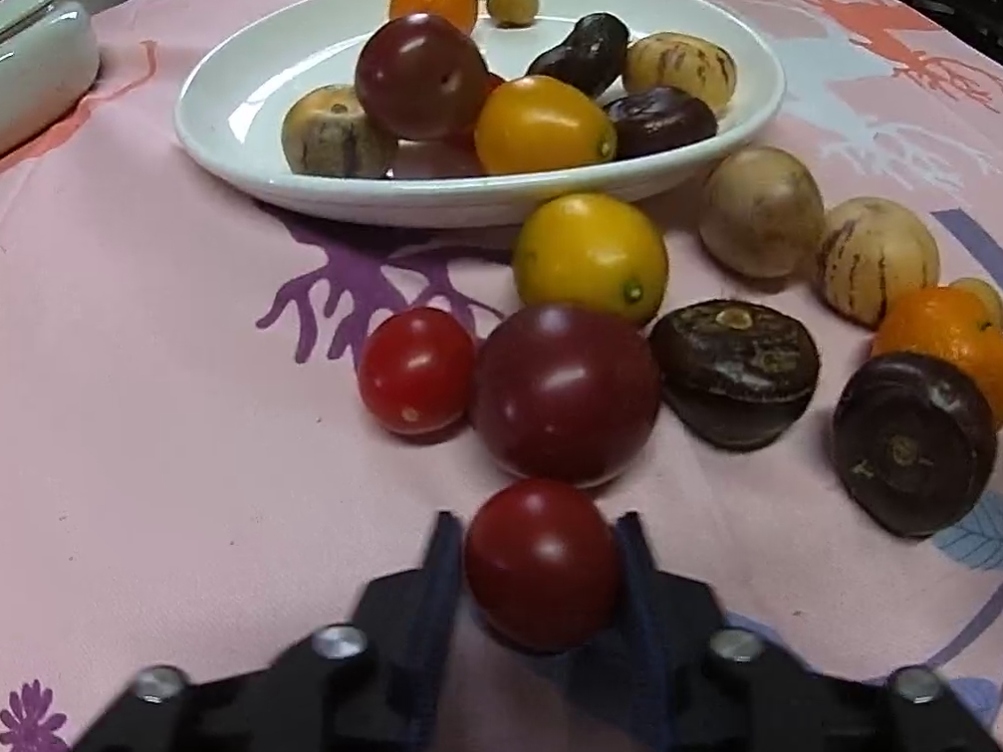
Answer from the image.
Any idea how wide the small red tomato is (millimetres)? Digits only. 28
Which is nearer to us in this shot, the table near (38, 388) or the small red tomato? small red tomato
Depth of the large dark red plum from the viewer (millimetres)? Digits only. 113
